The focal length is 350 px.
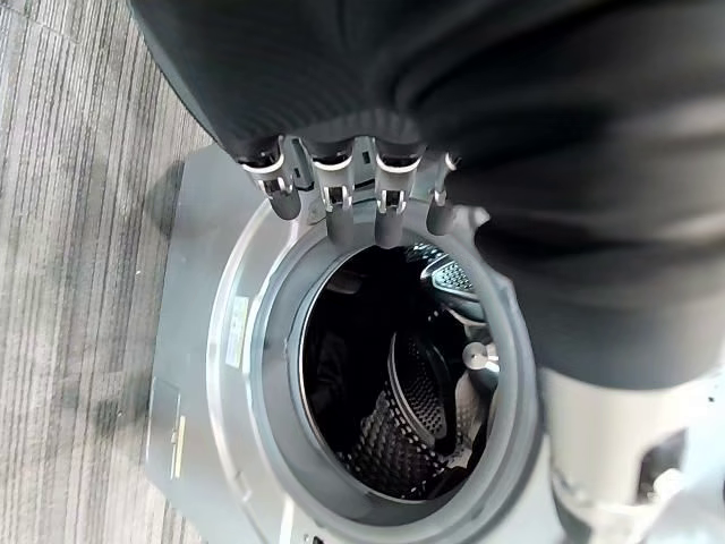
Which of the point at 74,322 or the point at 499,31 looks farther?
the point at 74,322

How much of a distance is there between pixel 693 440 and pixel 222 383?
42.9 centimetres

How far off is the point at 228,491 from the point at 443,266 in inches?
18.44

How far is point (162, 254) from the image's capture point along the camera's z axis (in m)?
0.53

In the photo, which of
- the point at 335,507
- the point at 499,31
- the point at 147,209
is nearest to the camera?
the point at 499,31

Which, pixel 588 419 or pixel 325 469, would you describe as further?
pixel 325 469

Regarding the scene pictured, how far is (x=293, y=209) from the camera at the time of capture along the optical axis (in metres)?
0.17

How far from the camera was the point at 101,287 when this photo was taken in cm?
47.8

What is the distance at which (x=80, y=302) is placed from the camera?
0.46 metres

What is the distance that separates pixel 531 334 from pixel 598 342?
0.01 meters

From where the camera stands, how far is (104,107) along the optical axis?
46.0 cm

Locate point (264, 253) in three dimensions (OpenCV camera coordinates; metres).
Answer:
(-0.125, -0.047, 0.413)

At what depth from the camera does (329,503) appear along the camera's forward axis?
1.122 feet

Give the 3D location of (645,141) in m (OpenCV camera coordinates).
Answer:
(0.034, -0.019, 0.043)

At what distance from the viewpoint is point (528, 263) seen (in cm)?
5.9

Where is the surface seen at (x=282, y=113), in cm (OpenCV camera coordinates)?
(-1.8, -3.7, 7.2)

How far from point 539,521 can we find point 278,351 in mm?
303

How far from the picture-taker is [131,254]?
499mm

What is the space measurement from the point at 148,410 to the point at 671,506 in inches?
22.95

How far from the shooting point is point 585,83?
0.140ft

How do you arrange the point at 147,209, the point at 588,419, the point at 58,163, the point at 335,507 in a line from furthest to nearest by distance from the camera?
the point at 147,209, the point at 58,163, the point at 335,507, the point at 588,419

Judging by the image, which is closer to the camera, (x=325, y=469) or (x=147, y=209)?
(x=325, y=469)

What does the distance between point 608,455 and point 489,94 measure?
2.73 inches
